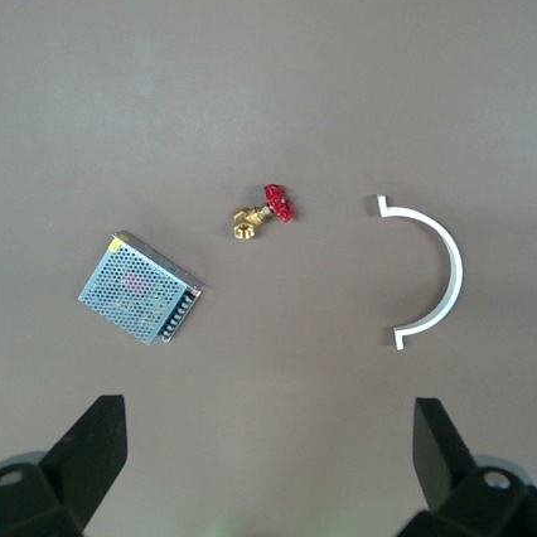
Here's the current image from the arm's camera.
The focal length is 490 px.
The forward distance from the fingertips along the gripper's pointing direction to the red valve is 42 centimetres.
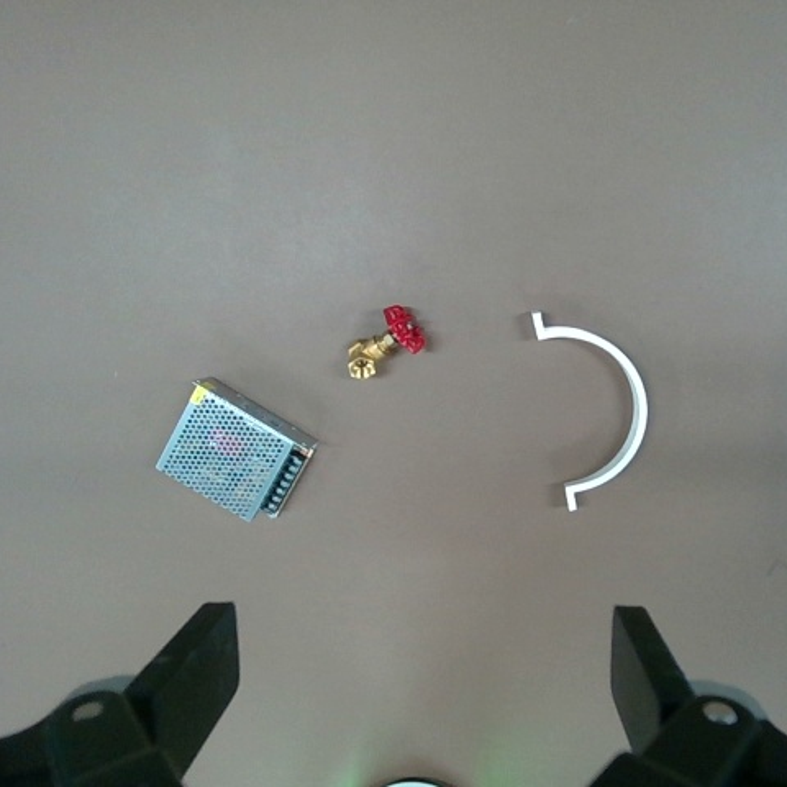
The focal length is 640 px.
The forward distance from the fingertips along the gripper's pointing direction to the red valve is 43 centimetres.
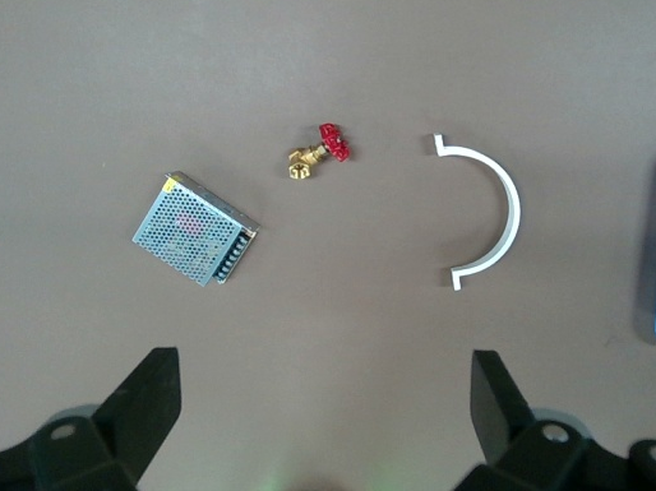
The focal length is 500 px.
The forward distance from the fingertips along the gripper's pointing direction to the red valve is 43 centimetres.
